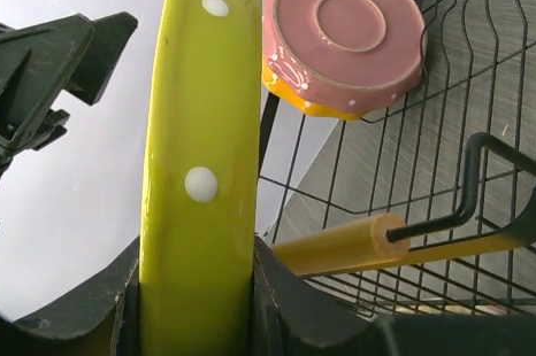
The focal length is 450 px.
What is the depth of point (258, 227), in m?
0.725
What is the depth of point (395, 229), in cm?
16.5
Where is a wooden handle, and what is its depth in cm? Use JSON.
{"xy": [354, 245], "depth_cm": 17.6}
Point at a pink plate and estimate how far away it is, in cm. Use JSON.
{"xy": [344, 29], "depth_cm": 47.5}
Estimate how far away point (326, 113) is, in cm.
48.6
